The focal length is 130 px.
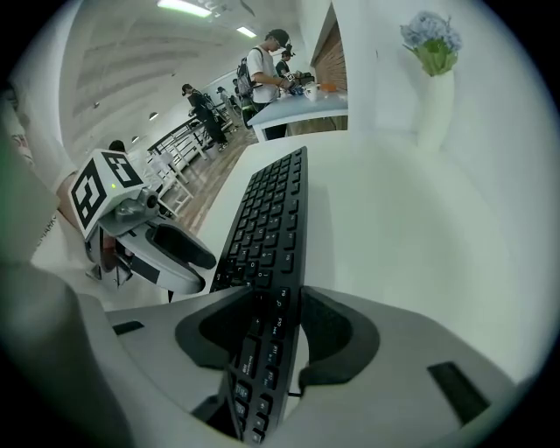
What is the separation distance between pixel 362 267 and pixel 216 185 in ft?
7.367

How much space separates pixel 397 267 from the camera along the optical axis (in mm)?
113

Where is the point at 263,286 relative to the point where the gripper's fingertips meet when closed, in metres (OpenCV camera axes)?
(-0.007, 0.007, 0.007)

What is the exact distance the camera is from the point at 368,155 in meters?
0.226

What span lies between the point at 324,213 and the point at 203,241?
21.3cm

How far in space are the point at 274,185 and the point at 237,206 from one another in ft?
0.342

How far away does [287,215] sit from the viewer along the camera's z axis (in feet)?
0.450

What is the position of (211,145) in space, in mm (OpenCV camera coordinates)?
(-1928, -2159, 3211)

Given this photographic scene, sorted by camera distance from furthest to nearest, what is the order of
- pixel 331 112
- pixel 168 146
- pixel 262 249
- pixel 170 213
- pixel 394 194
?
pixel 168 146, pixel 170 213, pixel 331 112, pixel 394 194, pixel 262 249

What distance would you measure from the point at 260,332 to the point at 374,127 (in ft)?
1.711

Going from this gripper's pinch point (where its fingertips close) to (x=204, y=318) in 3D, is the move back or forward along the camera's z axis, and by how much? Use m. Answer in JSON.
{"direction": "back", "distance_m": 0.053}

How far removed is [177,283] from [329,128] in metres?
2.705

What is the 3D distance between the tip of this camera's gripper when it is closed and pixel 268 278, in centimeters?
0.9

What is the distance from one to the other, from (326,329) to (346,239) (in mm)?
107

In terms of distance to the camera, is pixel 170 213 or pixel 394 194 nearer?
pixel 394 194

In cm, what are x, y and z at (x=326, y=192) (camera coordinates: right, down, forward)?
(7.5, -4.7, 19.9)

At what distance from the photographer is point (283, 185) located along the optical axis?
0.521ft

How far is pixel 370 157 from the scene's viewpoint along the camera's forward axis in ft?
0.730

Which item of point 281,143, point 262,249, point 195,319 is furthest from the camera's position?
point 281,143

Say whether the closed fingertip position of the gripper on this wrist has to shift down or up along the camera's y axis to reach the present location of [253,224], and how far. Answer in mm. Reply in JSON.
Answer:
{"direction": "up", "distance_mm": 50}

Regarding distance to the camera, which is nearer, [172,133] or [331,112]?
[331,112]

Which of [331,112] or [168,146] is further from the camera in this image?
[168,146]

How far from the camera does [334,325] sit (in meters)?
0.063

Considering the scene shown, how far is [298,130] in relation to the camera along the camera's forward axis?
213.8 centimetres

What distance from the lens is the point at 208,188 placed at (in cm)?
201.1

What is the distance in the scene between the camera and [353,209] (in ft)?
0.557

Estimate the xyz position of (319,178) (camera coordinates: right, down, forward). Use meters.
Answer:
(0.071, -0.075, 0.220)
